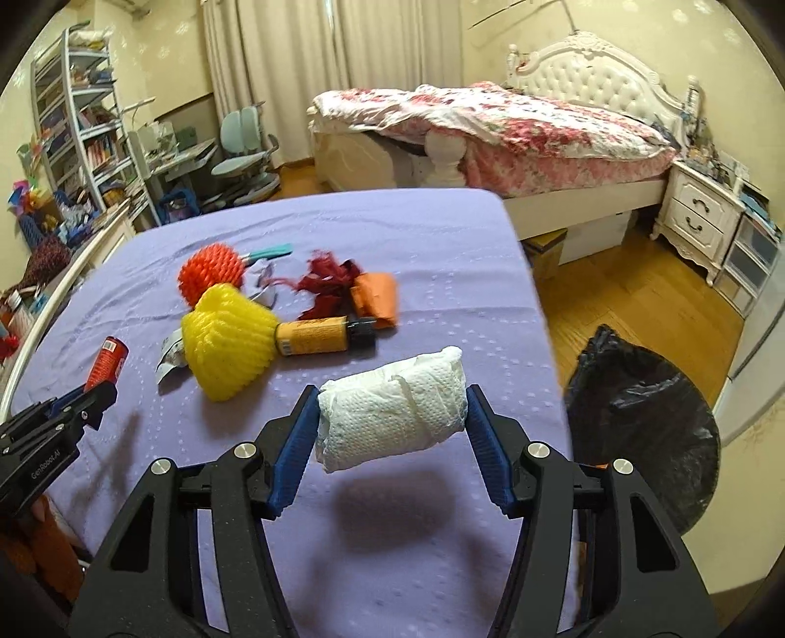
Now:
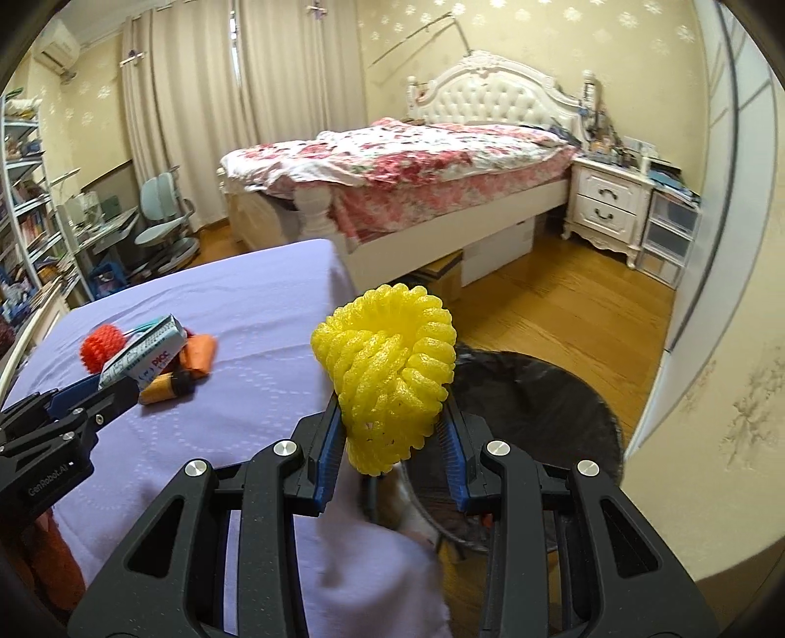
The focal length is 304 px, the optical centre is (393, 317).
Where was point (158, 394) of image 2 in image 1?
[319, 343]
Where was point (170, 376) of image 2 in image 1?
[341, 321]
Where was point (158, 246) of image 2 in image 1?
[235, 178]
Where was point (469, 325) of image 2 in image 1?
[561, 305]
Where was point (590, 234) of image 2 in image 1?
[677, 241]
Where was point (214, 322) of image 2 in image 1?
[381, 260]
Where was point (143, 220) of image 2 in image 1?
[222, 152]
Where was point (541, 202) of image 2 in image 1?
[640, 198]
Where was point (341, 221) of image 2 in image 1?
[471, 176]
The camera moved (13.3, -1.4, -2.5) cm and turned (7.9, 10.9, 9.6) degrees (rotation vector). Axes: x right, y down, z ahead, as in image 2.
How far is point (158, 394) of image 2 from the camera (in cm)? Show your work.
Same point in image 1: (319, 343)
Lens distortion: too large to triangulate
Depth ≈ 20.3 cm
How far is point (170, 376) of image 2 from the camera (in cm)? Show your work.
Same point in image 1: (341, 321)
Lens distortion: too large to triangulate
Depth ≈ 20.9 cm
